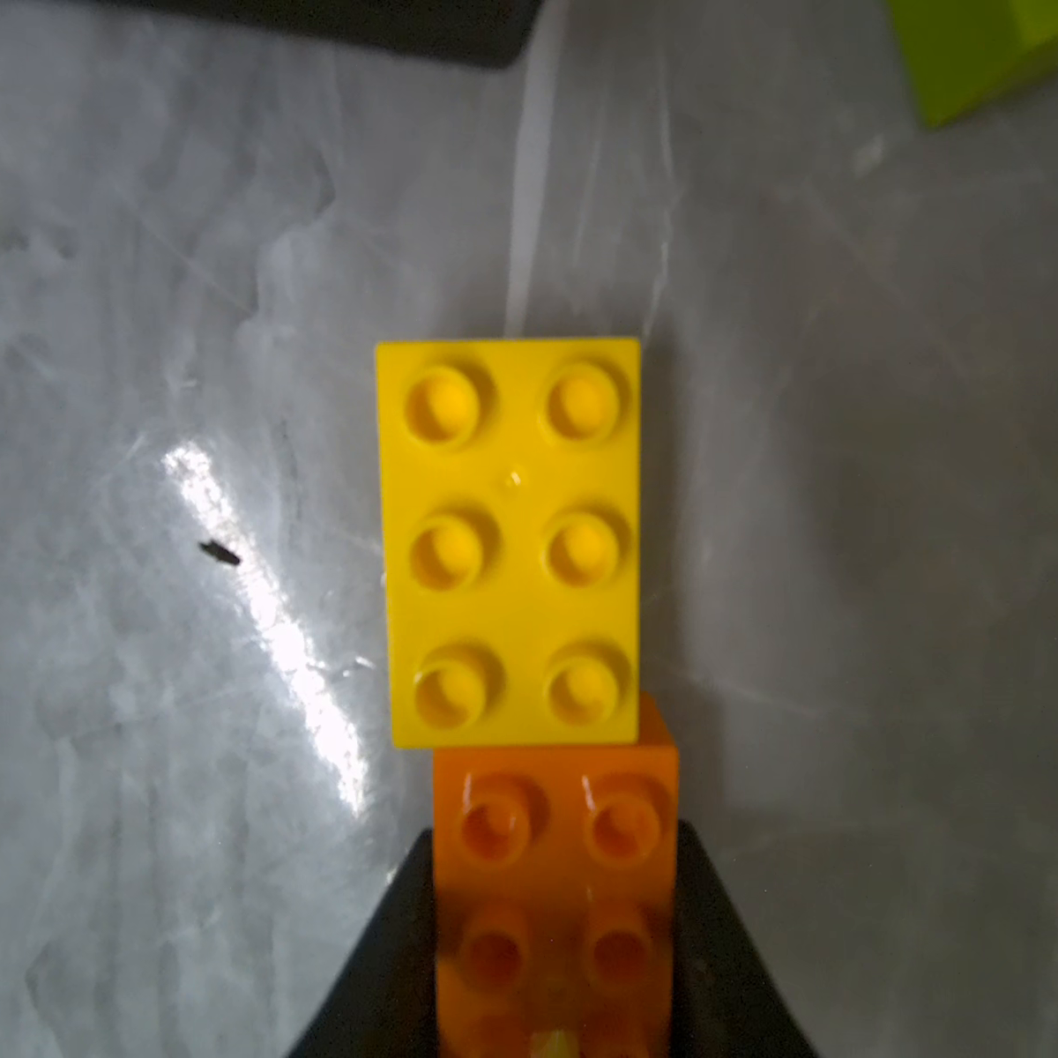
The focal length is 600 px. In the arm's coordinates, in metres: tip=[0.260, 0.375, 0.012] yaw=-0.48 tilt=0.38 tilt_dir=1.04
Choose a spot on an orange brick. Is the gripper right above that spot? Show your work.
Orange brick: at (557, 880)
Spot straight below the gripper: (532, 865)
Gap right in the image ~ 0.003 m
Gap up in the image ~ 0.010 m (as if seen from straight overhead; perspective puts the point's pixel below the landing spot)
Image right, in the arm's axes = (cos(yaw), sin(yaw)) = (cos(-0.48), sin(-0.48)) = (0.887, -0.462)
Image up, in the arm's axes = (-sin(yaw), cos(yaw)) = (0.462, 0.887)
Move = gap right * image right + gap up * image up = 0.003 * (0.887, -0.462) + 0.010 * (0.462, 0.887) = (0.007, 0.007) m
Target = tip + move = (0.260, 0.375) + (0.007, 0.007) = (0.267, 0.382) m
Distance to move = sqrt(0.007**2 + 0.007**2) = 0.010 m
Lined up (within 0.02 m)? 0.010 < 0.02, so yes
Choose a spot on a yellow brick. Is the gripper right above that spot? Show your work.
Yellow brick: at (511, 540)
Spot straight below the gripper: (532, 865)
Gap right in the image ~ -0.003 m
Gap up in the image ~ 0.050 m
Image right, in the arm's axes = (cos(yaw), sin(yaw)) = (cos(-0.48), sin(-0.48)) = (0.887, -0.462)
Image up, in the arm's axes = (-sin(yaw), cos(yaw)) = (0.462, 0.887)
Move = gap right * image right + gap up * image up = -0.003 * (0.887, -0.462) + 0.050 * (0.462, 0.887) = (0.020, 0.046) m
Target = tip + move = (0.260, 0.375) + (0.020, 0.046) = (0.280, 0.421) m
Distance to move = sqrt(0.020**2 + 0.046**2) = 0.050 m
Lined up (within 0.02 m)? 0.050 >= 0.02, so no
